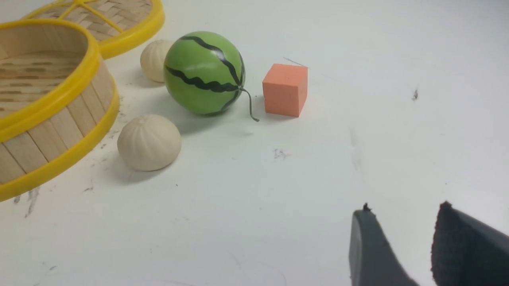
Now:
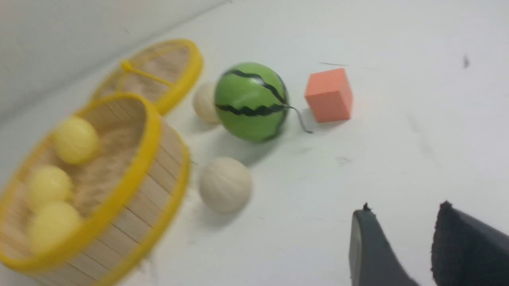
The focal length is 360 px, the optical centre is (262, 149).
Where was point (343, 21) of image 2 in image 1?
[315, 30]
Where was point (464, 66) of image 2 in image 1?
[413, 99]
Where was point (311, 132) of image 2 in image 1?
[257, 119]
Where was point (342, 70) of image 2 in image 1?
[305, 68]
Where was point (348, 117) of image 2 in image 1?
[297, 115]
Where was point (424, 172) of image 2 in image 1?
[354, 184]
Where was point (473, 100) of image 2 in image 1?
[413, 133]
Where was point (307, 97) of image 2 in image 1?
[265, 84]
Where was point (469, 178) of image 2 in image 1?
[393, 199]
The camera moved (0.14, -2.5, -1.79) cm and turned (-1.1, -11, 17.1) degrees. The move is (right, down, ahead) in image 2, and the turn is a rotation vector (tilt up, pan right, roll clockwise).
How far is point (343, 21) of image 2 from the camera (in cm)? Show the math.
In image 1: (315, 30)
Lens distortion: small
Without the rotation = (315, 30) rotated by (1.1, 11, -17.1) degrees = (347, -4)
Disparity in y = -4 - 21 = -25 px
Pixels from centre = -4 - 149 = -153 px
Depth = (focal length * move down - pixels from centre * move ahead) / disparity = (360 * (-2.5) - (-153) * (-1.79)) / (-25) = (-900 - 273.87) / (-25) = -1173.87 / (-25) = 47.0 cm
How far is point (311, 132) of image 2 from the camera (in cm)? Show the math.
In image 1: (257, 119)
Lens distortion: small
Without the rotation = (257, 119) rotated by (1.1, 11, -17.1) degrees = (316, 104)
Disparity in y = 104 - 132 = -28 px
Pixels from centre = 104 - 149 = -45 px
Depth = (focal length * move down - pixels from centre * move ahead) / disparity = (360 * (-2.5) - (-45) * (-1.79)) / (-28) = (-900 - 80.55) / (-28) = -980.55 / (-28) = 35.0 cm
